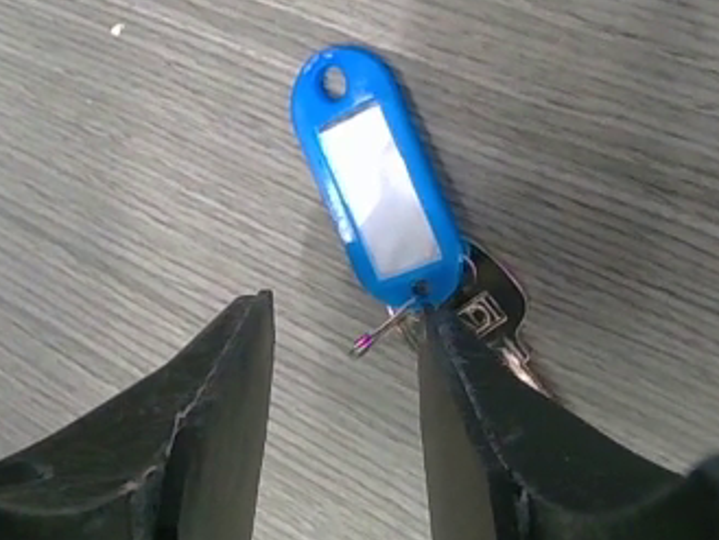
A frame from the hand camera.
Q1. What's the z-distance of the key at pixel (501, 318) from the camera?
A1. 147 millimetres.

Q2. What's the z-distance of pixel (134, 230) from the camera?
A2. 187 millimetres.

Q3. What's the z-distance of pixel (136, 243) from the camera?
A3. 188 millimetres.

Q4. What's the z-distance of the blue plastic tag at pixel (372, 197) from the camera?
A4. 148 millimetres.

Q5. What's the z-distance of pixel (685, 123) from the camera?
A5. 123 millimetres.

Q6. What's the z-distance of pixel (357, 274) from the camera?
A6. 155 millimetres.

